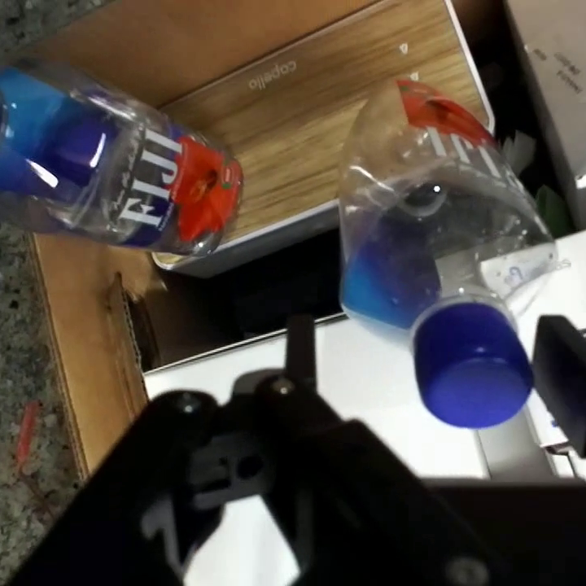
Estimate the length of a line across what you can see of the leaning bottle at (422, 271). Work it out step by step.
Real size: about 7.2 cm
Edge pixels: (361, 323), (524, 187)
Size in pixels = sqrt((524 - 361)^2 + (323 - 187)^2) = 212 px
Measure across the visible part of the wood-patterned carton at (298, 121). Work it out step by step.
Real size: about 9.0 cm
Edge pixels: (266, 54), (335, 197)
Size in pixels = sqrt((335 - 266)^2 + (197 - 54)^2) = 159 px
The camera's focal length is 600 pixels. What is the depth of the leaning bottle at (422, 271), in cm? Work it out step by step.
Depth = focal length * real size / size in pixels = 600 * 7.2 / 212 = 20.4 cm
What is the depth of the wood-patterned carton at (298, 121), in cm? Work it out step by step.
Depth = focal length * real size / size in pixels = 600 * 9.0 / 159 = 34.0 cm
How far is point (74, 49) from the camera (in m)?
0.28
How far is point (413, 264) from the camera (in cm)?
18.6
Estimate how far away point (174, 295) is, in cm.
36.5
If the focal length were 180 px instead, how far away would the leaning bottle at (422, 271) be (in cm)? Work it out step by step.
Depth = focal length * real size / size in pixels = 180 * 7.2 / 212 = 6.1 cm
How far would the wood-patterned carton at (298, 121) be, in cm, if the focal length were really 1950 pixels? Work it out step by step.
Depth = focal length * real size / size in pixels = 1950 * 9.0 / 159 = 110.4 cm
